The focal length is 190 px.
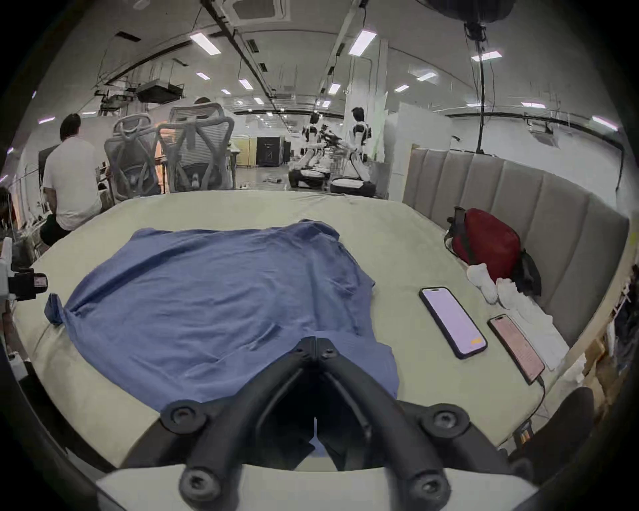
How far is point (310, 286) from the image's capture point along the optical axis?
0.32 metres

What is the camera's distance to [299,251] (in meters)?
0.41

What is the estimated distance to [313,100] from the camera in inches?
223.39

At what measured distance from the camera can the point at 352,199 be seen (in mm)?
949

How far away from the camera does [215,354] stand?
7.29 inches

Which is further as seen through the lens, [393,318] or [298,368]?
[393,318]

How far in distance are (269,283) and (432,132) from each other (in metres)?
3.32

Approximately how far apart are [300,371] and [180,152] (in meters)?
1.37

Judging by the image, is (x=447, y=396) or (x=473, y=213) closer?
(x=447, y=396)

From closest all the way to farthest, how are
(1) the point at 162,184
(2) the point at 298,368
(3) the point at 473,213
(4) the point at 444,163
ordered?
1. (2) the point at 298,368
2. (3) the point at 473,213
3. (4) the point at 444,163
4. (1) the point at 162,184

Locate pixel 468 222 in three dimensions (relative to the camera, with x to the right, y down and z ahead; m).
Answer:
(0.443, -0.101, 0.447)

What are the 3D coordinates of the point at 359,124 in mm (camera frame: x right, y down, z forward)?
(580, -1909, 2292)

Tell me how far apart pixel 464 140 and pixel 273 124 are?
717.8 centimetres

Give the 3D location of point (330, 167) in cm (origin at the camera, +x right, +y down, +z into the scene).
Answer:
(23.2, -186.5, 373.6)

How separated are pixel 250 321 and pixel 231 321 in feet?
0.09

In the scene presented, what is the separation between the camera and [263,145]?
5960mm

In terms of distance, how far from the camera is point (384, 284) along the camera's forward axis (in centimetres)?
34.9

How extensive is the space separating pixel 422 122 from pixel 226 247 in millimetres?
3246

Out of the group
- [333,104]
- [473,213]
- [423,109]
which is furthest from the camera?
[333,104]

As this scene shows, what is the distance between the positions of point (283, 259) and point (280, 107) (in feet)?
26.61

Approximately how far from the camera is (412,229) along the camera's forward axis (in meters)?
0.64

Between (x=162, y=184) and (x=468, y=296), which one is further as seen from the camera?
(x=162, y=184)

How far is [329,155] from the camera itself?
11.390 feet
